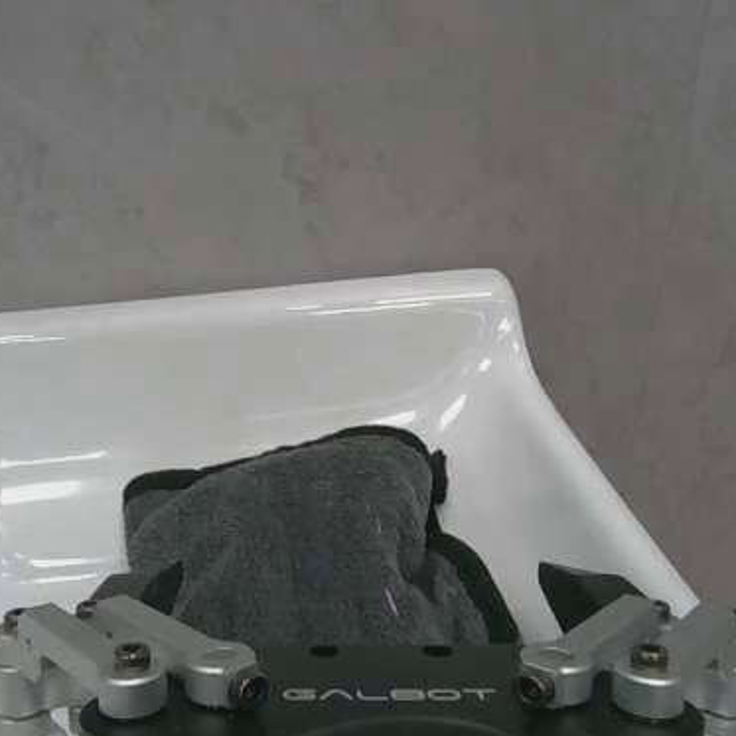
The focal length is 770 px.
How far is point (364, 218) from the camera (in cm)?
31.3
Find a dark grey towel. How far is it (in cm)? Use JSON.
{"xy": [296, 543], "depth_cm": 21.8}
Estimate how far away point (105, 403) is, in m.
0.299
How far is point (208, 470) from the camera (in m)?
0.267
